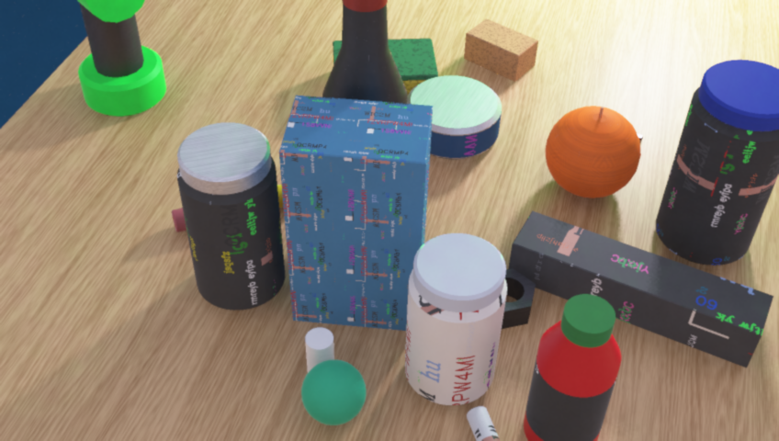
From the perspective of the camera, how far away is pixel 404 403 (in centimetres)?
64.3

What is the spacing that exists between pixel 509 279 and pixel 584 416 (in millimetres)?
149

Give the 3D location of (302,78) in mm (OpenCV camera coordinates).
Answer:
(-84, -138, 914)

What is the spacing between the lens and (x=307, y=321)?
0.692 meters

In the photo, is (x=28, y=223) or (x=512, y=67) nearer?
(x=28, y=223)

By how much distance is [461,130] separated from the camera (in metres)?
0.806

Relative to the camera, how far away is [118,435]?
0.622 m

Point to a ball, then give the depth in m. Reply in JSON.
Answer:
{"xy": [333, 392], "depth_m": 0.602}

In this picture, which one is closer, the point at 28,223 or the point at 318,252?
the point at 318,252

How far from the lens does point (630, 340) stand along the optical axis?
687 mm

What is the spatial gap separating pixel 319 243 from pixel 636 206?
0.983ft

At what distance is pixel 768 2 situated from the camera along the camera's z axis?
40.58 inches

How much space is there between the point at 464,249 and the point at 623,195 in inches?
10.20

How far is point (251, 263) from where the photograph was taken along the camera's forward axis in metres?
0.663

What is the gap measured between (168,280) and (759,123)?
0.443 m

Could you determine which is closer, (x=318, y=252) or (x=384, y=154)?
(x=384, y=154)

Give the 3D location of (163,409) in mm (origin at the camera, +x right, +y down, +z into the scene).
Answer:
(-152, 128, 637)

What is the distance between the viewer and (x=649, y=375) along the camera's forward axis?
0.664 metres
